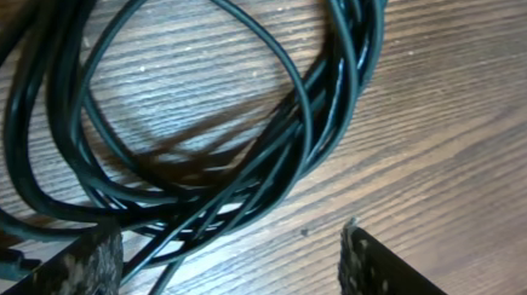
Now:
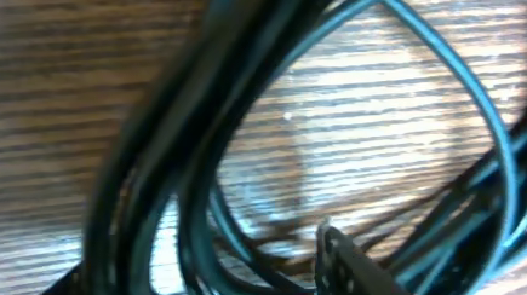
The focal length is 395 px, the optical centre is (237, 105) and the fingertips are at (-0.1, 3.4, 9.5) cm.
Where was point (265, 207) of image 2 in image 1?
[145, 135]
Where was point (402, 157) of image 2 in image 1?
[239, 89]
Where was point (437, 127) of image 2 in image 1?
[259, 64]
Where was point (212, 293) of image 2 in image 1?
[112, 200]
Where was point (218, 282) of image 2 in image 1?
[118, 189]
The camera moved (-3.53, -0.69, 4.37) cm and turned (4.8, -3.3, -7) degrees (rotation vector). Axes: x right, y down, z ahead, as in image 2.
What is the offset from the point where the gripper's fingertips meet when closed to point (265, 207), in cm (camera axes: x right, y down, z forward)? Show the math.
Match in image 1: (145, 135)
Lens distortion: small
Corrected for the turn = (145, 135) rotated by (-4.8, 3.3, 7) degrees = (163, 158)
Parallax in x = 163 - 265 = -102 px
Pixels from centre = 163 - 237 = -74 px
Depth = (focal length * move right - pixels from centre * move ahead) / parallax = (395 * (-3.53) - (-74) * 4.37) / (-102) = (-1394.35 - (-323.38)) / (-102) = -1070.97 / (-102) = 10.5 cm
Right of the camera = (x - centre x) * depth / focal length = (265 - 237) * 10.5 / 395 = 0.7 cm
Down from the camera = (y - centre y) * depth / focal length = (207 - 105) * 10.5 / 395 = 2.7 cm
Offset = (right, down, depth) - fingertips = (0.7, 2.7, 10.5) - (-0.1, 3.4, 9.5) = (0.8, -0.7, 1.0) cm
Would the fingertips close on that exact spot? maybe
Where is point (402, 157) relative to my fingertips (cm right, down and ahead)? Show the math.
Match in image 1: (239, 89)
Lens distortion: small
Corrected for the turn = (239, 89) rotated by (-4.8, 3.3, 7) degrees = (262, 124)
Parallax in x = 262 - 402 = -140 px
Pixels from centre = 262 - 237 = 25 px
Depth = (focal length * move right - pixels from centre * move ahead) / parallax = (395 * (-3.53) - 25 * 4.37) / (-140) = (-1394.35 - 109.25) / (-140) = -1503.6 / (-140) = 10.7 cm
Right of the camera = (x - centre x) * depth / focal length = (402 - 237) * 10.7 / 395 = 4.5 cm
Down from the camera = (y - centre y) * depth / focal length = (157 - 105) * 10.7 / 395 = 1.4 cm
Offset = (right, down, depth) - fingertips = (4.5, 1.4, 10.7) - (-0.1, 3.4, 9.5) = (4.6, -2.0, 1.2) cm
Would the fingertips close on that exact spot? no
